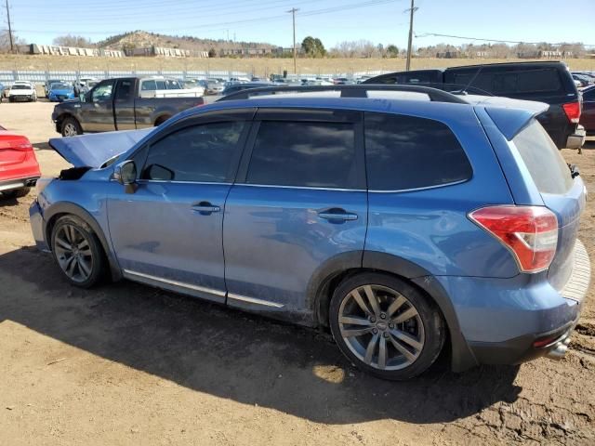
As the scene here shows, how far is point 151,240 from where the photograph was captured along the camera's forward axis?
3.83m

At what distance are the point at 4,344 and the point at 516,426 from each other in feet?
11.6

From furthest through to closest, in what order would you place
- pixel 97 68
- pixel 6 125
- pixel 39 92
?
pixel 97 68
pixel 39 92
pixel 6 125

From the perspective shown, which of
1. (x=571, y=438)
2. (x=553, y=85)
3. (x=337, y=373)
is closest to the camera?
(x=571, y=438)

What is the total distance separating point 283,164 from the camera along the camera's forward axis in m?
3.26

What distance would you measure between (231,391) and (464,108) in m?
2.23

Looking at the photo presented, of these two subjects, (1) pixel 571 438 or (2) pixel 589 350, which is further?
(2) pixel 589 350

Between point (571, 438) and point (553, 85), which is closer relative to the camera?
point (571, 438)

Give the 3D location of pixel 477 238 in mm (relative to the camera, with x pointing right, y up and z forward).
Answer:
(958, -82, 2561)

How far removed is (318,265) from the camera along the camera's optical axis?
3053 millimetres

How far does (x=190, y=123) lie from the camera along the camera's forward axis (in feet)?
12.1

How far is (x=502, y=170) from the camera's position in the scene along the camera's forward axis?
2.57 meters

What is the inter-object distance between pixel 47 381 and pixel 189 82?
2338 cm

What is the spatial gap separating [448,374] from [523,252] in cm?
105

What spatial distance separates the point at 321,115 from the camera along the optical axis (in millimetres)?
3158

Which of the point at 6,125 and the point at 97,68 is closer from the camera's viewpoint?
the point at 6,125

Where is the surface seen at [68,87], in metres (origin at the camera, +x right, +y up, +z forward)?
(-19.19, 11.33, 40.28)

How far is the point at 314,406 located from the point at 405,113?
1.84 metres

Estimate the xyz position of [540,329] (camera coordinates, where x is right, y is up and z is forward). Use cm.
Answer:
(129, -56, 255)

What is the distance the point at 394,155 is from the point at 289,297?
3.86 ft

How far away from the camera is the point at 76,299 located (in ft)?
14.1

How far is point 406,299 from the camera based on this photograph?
285 centimetres

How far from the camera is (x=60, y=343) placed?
360 cm
